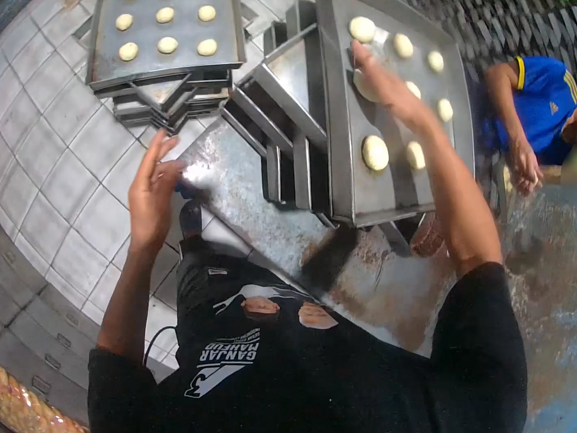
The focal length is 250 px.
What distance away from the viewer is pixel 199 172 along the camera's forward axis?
569mm

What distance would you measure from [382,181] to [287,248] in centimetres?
36.6

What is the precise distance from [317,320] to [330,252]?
458mm

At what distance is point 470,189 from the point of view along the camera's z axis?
28.3 cm

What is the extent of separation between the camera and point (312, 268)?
76.0 centimetres

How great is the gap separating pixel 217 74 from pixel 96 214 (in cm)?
93.1

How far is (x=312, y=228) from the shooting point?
2.410 feet

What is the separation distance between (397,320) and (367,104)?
0.995 m

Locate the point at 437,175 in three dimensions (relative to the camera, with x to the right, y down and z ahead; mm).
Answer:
(218, -58, 317)

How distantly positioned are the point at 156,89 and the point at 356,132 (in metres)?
0.587

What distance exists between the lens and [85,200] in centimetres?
100.5

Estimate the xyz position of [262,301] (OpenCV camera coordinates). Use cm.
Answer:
(-3.9, 13.1, 36.7)

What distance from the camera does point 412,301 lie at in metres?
1.030

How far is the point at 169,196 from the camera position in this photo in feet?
1.007

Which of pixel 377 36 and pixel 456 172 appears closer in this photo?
pixel 456 172

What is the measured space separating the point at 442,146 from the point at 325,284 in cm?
59.4

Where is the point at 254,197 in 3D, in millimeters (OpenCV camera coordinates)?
(-88, -48, 644)

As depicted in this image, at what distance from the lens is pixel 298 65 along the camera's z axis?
0.387m

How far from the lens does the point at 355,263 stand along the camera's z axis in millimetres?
832
